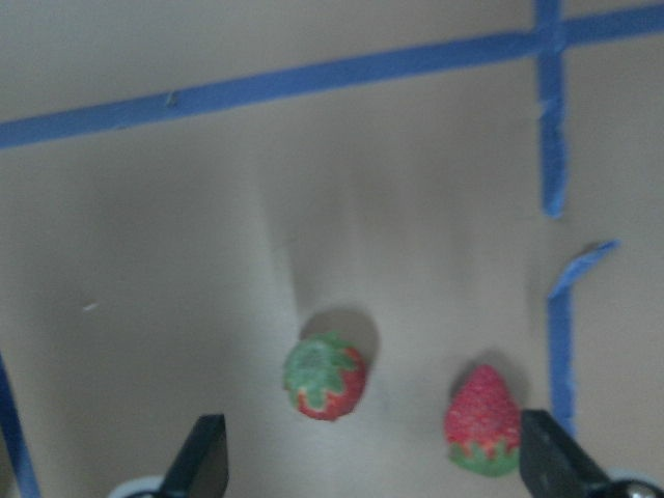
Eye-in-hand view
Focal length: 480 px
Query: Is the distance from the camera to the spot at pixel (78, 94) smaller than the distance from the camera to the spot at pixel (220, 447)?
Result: no
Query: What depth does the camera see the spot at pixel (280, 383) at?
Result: 8.0 inches
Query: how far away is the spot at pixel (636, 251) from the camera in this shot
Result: 7.2 inches
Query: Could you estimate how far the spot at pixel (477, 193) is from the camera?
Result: 7.2 inches
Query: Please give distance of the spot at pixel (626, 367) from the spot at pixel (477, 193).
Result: 3.7 inches
